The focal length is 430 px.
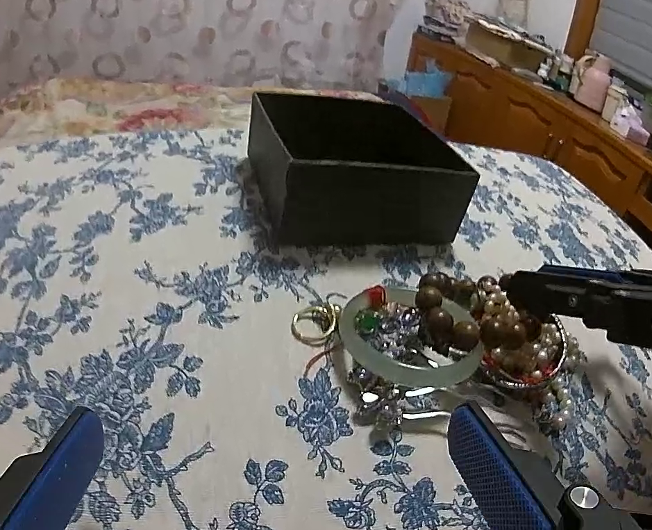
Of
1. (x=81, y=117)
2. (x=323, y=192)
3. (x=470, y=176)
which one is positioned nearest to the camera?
(x=323, y=192)

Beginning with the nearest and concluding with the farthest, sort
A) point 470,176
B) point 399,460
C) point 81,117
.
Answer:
point 399,460, point 470,176, point 81,117

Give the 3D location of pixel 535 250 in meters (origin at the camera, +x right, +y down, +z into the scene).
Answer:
(0.170, -0.013, 0.318)

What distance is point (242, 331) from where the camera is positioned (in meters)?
0.198

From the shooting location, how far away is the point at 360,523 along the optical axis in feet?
0.450

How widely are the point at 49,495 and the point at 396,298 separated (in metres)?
0.189

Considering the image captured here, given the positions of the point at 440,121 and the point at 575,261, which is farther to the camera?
the point at 440,121

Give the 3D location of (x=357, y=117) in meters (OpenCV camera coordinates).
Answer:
(0.028, -0.123, 0.341)

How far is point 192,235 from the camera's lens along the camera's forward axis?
24.9cm

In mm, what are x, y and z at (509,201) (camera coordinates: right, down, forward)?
(175, -61, 378)

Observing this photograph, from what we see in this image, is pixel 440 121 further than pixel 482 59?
Yes

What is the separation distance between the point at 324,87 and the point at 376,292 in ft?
7.128

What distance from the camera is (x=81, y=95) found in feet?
3.593

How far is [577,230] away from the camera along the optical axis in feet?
1.217

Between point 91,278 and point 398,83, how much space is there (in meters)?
2.011

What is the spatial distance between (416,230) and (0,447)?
0.260m

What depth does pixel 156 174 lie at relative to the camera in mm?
297

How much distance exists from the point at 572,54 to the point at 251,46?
1586 millimetres

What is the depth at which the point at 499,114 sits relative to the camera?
1661 millimetres

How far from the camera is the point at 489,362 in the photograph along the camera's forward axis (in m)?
0.206

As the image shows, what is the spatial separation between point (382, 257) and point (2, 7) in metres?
2.188

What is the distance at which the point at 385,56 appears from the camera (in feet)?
7.031

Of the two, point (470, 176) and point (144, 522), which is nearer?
point (144, 522)
